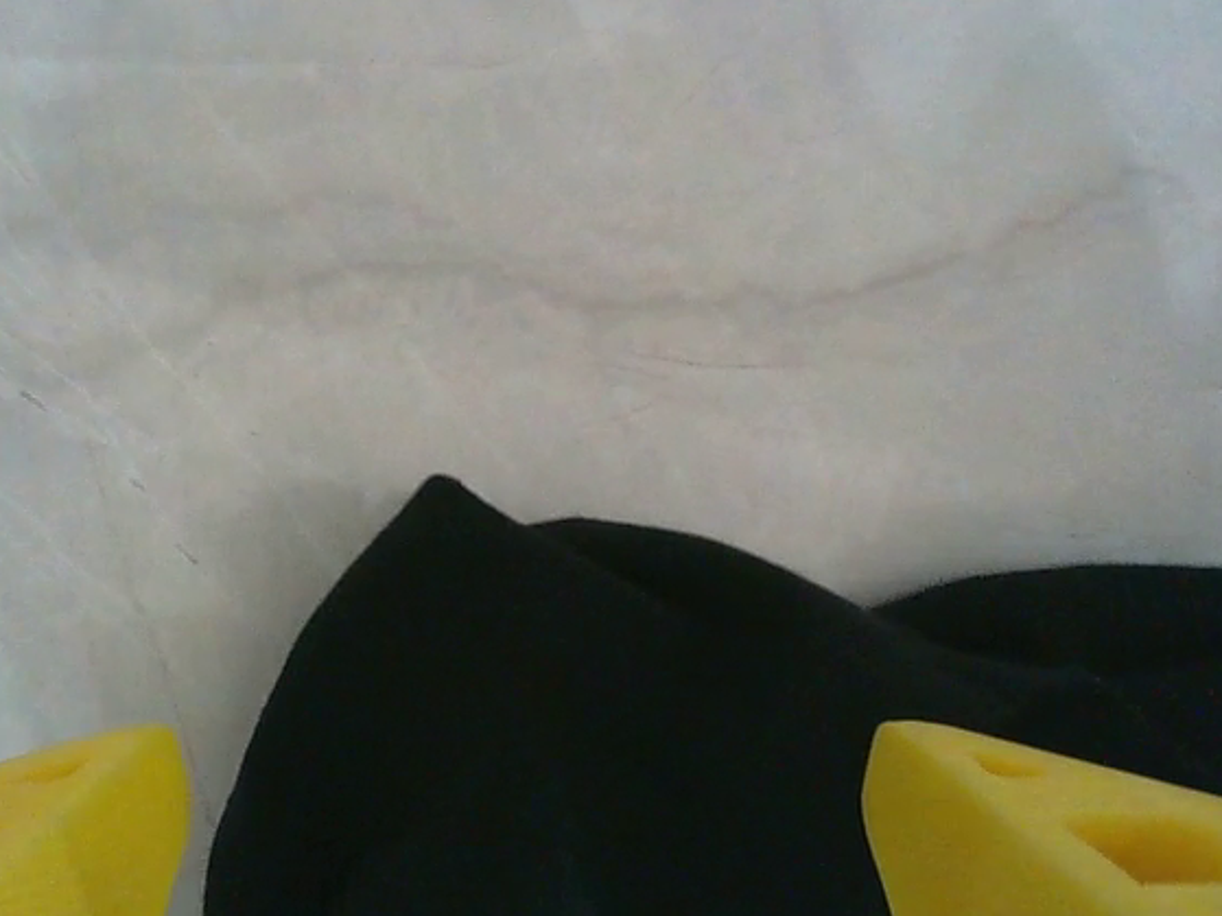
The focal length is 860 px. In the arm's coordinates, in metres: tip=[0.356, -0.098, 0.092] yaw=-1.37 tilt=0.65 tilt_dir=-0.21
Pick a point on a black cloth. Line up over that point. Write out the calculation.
Black cloth: pixel (567, 740)
Where the gripper would land: (428, 699)
Gap right in the image: about 0.023 m
Gap up in the image: about -0.008 m
Image right, in the arm's axes = (cos(yaw), sin(yaw)) = (cos(-1.37), sin(-1.37)) = (0.199, -0.980)
Image up, in the arm's axes = (-sin(yaw), cos(yaw)) = (0.980, 0.199)
Move = gap right * image right + gap up * image up = 0.023 * (0.199, -0.980) + (-0.008) * (0.980, 0.199) = (-0.003, -0.024) m
Target = tip + move = (0.356, -0.098) + (-0.003, -0.024) = (0.353, -0.122) m
Length of the move = sqrt((-0.003)^2 + (-0.024)^2) = 0.024 m
Lined up before the move (within 0.02 m)? 0.024 >= 0.02, so no
